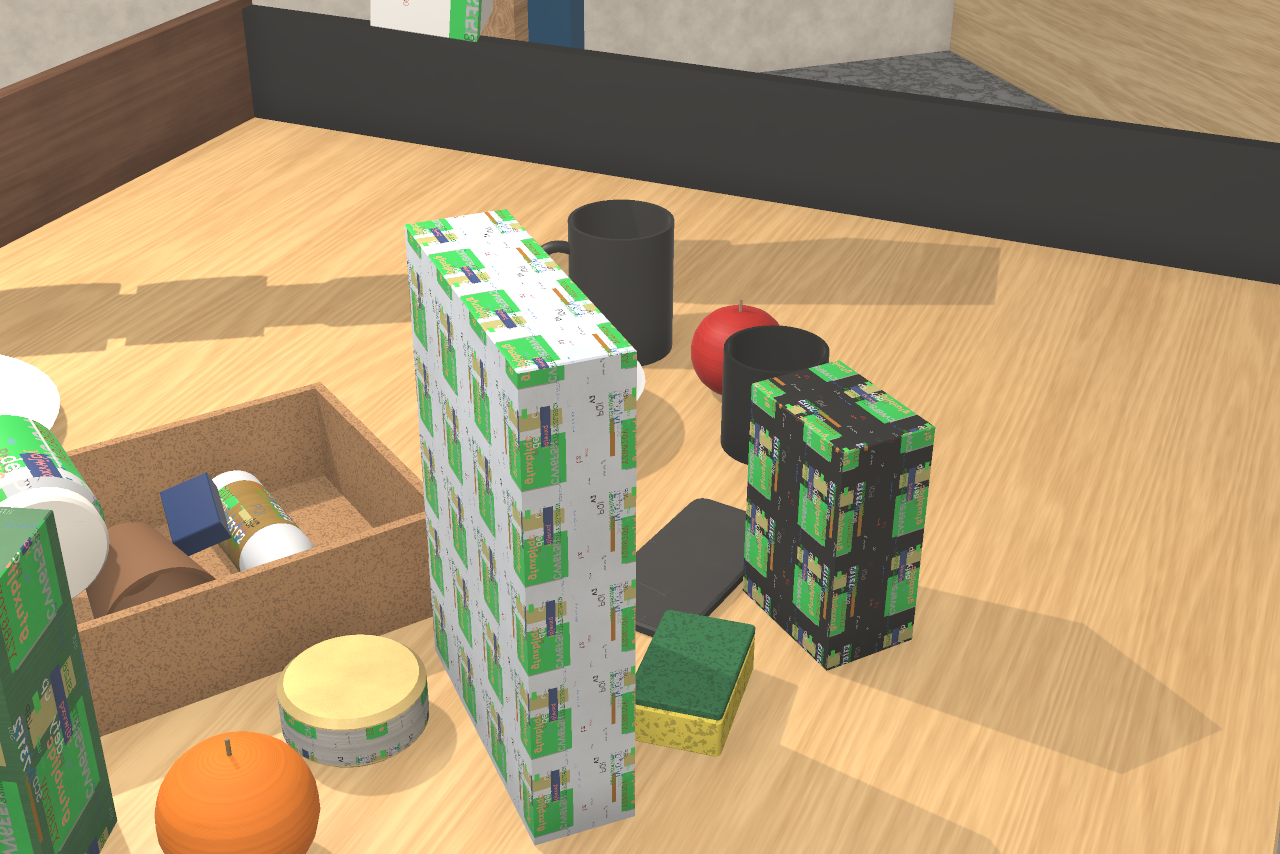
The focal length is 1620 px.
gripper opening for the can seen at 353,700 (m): 0.083
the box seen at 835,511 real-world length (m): 0.186
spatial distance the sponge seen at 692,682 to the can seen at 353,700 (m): 0.192
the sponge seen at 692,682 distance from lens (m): 0.928
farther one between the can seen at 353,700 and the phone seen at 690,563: phone
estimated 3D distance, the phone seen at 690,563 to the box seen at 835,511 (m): 0.166
